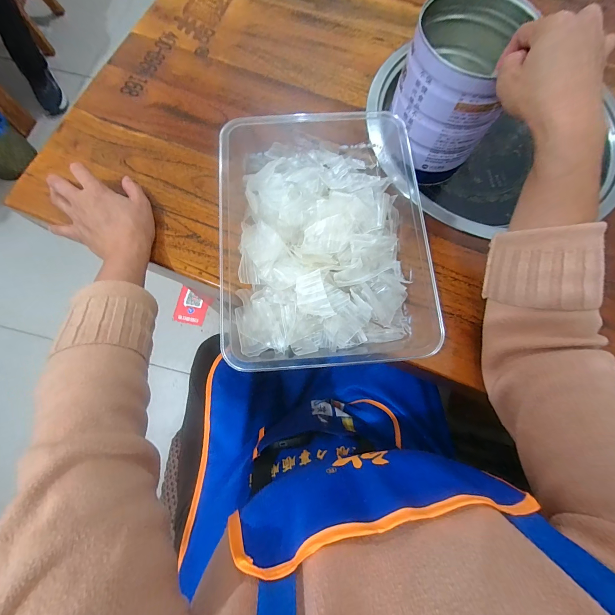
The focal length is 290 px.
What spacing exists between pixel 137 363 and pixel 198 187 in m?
0.255

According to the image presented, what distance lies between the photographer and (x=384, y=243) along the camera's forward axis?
0.327 m

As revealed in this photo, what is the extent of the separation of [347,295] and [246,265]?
119mm

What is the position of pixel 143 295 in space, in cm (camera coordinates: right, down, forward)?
(-17.2, -1.3, 30.3)

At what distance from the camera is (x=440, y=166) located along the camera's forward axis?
0.422 meters

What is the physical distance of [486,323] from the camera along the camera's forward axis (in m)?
0.325

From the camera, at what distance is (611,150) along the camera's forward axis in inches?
17.29

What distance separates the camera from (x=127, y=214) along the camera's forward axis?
345 mm

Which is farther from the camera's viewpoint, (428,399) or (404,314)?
(428,399)

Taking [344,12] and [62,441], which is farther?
[344,12]

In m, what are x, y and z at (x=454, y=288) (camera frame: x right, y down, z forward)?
(0.188, -0.024, 0.369)

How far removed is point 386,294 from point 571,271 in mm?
164

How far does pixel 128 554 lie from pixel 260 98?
534 millimetres

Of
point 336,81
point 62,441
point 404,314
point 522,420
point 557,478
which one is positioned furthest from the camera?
point 336,81

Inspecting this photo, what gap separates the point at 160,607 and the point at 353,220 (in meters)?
0.348

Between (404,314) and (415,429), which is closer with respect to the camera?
(404,314)

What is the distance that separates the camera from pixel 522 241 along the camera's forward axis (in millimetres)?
281

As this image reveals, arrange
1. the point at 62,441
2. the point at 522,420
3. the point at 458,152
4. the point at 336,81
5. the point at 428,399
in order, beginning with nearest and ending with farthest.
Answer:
the point at 62,441, the point at 522,420, the point at 458,152, the point at 336,81, the point at 428,399

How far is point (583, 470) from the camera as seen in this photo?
209mm

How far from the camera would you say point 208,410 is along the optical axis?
503 mm

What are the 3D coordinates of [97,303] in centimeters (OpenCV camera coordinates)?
(-19.8, -0.4, 27.2)

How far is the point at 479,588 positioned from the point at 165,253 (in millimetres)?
414

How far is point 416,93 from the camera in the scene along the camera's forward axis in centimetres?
35.0
